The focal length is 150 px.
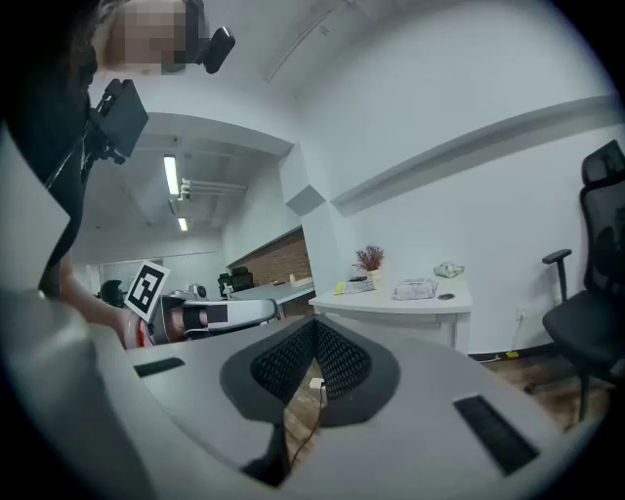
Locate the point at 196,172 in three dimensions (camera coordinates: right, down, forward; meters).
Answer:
(-2.638, -1.658, 2.538)

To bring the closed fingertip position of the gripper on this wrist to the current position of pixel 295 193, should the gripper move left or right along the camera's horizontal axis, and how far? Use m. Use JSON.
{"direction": "left", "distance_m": 0.190}

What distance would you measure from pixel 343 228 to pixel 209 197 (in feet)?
12.884

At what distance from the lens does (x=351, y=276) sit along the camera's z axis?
1260 mm

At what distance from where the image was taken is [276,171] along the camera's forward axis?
7.082 ft

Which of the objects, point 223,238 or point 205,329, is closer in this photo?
point 205,329

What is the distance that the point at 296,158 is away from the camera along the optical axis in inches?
52.47

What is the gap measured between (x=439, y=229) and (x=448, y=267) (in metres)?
0.336

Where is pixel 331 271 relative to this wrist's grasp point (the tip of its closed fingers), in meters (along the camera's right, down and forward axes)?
(0.153, 0.177, 1.231)

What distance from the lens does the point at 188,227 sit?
4433 mm

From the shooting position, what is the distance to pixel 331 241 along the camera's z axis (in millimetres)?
1307

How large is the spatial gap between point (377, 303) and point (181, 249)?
6.127 meters

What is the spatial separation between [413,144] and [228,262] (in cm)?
612.6

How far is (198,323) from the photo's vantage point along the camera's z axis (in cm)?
11.8

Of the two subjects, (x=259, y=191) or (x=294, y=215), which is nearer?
(x=294, y=215)

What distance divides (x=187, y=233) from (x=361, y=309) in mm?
6185

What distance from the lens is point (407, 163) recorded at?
83.3 cm

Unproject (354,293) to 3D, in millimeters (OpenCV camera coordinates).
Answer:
(239, 283, 859)

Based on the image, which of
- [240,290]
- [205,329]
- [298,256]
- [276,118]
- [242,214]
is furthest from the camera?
[242,214]

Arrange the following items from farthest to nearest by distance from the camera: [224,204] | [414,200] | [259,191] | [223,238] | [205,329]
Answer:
[223,238]
[224,204]
[259,191]
[414,200]
[205,329]

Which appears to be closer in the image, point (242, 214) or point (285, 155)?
point (285, 155)

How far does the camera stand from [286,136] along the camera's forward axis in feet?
4.308

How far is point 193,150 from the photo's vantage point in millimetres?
1975

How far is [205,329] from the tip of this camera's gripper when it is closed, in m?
0.112

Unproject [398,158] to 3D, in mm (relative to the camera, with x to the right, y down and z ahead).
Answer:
(561, -596, 829)

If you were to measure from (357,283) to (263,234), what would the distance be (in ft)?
6.867

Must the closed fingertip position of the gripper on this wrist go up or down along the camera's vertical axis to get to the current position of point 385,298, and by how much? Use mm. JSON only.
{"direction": "down", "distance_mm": 196}
